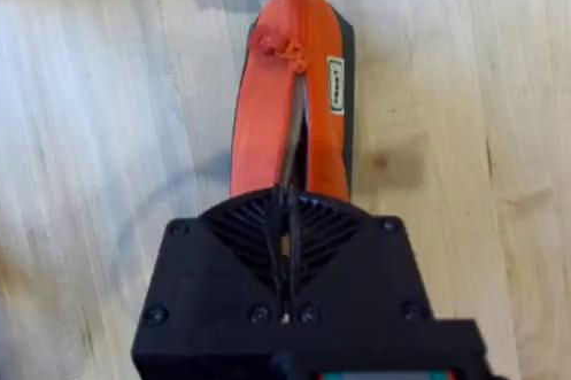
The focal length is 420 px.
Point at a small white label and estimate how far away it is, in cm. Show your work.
Pixel: (334, 61)
Opposite edges: (336, 57), (336, 114)
Size in the image = 114 - 57 = 57 px
Actual size ~ 3.8 cm
Depth = focal length * actual size / size in the image = 420 * 3.8 / 57 = 28.0 cm
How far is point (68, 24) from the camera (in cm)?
31.7
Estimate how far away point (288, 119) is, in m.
0.24
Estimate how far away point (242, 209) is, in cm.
16.5
